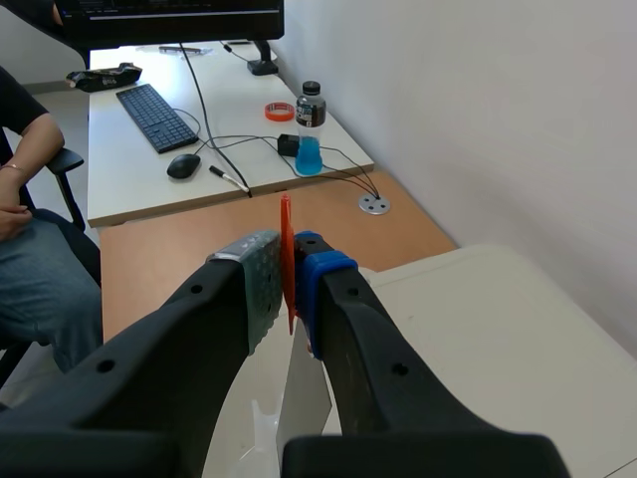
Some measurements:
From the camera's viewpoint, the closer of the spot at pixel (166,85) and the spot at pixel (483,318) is the spot at pixel (483,318).
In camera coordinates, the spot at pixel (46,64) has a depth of 271.3 cm.
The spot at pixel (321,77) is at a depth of 125.7 cm.
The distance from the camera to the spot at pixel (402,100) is 90.3 cm.
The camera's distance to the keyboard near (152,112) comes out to 116.3 cm.
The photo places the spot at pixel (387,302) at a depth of 45.6 cm.
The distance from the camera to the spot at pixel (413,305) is 45.6 cm.
